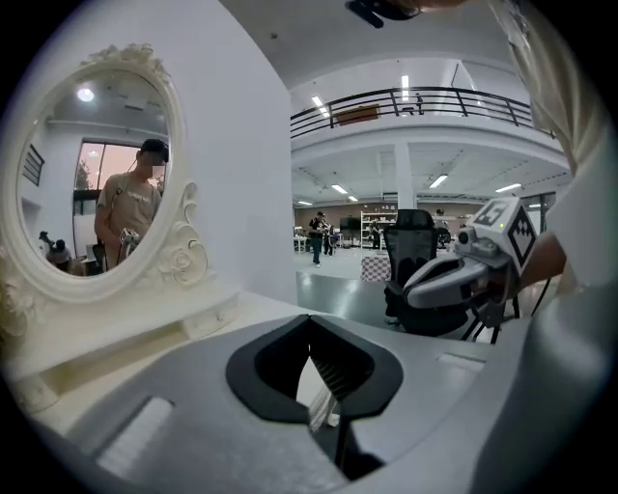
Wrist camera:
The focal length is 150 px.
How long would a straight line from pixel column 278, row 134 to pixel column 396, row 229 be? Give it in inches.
44.5 in.

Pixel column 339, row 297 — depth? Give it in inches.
80.8 in.

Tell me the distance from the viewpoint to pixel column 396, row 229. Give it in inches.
44.0 in.

